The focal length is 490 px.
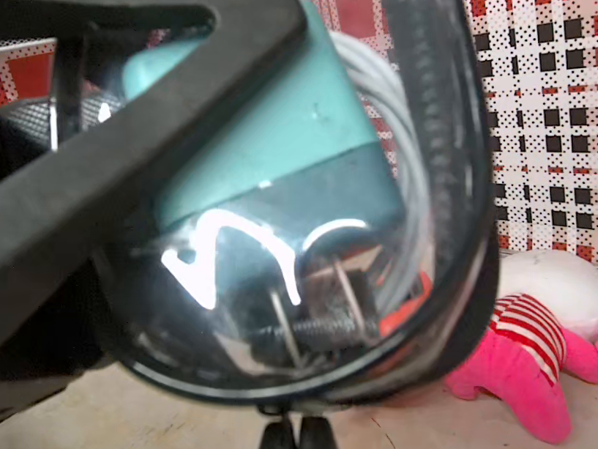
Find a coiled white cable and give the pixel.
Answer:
[386,93]

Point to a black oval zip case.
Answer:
(443, 178)

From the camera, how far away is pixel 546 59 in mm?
607

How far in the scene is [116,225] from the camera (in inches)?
3.11

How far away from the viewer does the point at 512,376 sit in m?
0.41

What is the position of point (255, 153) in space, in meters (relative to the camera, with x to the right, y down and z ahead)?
(-0.007, -0.012, 0.085)

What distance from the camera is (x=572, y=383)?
0.46 metres

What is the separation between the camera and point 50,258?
7.3 centimetres

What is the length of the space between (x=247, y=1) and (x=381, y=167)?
35mm

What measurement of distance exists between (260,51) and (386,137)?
0.086 ft

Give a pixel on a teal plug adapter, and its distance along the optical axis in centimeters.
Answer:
[271, 132], 8.5 centimeters

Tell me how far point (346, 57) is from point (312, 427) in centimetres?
6.3

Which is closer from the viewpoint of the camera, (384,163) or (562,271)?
(384,163)

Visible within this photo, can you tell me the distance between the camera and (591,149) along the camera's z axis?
61.8 centimetres

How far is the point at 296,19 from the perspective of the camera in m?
0.08

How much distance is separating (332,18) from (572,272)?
465mm

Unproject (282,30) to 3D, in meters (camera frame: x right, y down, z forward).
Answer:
(-0.003, -0.031, 0.082)

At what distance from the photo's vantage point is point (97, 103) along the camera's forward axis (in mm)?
95

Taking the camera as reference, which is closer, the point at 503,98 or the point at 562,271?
the point at 562,271
